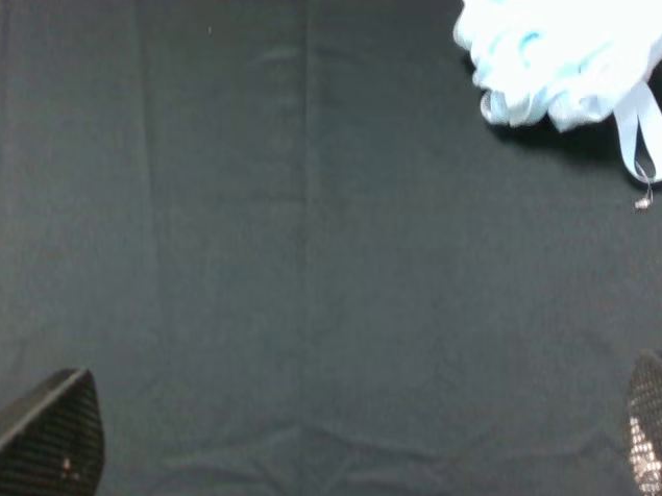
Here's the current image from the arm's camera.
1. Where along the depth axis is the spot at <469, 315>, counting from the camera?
Approximately 396mm.
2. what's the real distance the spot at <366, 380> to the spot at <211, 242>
Approximately 132mm.
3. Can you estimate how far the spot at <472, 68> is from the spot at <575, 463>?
Approximately 264mm.
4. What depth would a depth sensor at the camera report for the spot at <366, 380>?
Approximately 385mm.
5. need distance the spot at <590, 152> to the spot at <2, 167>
Approximately 389mm.
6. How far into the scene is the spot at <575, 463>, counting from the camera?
Approximately 373mm.
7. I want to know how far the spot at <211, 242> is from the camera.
Approximately 408mm.
